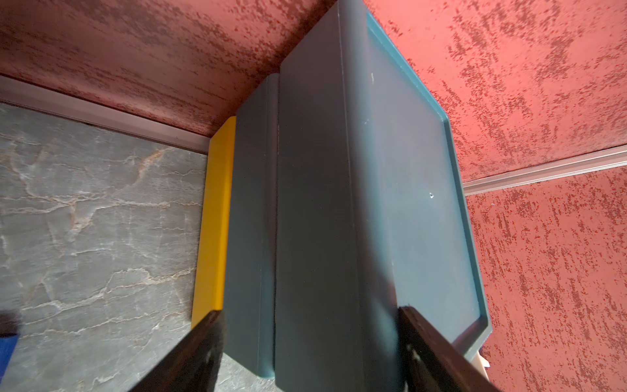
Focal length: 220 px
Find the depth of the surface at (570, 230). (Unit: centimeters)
50.2

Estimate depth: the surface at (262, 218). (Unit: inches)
6.2

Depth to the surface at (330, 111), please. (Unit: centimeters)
12.2

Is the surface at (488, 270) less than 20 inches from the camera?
No

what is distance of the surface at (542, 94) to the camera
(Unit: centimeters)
26.1

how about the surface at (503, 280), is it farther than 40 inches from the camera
No

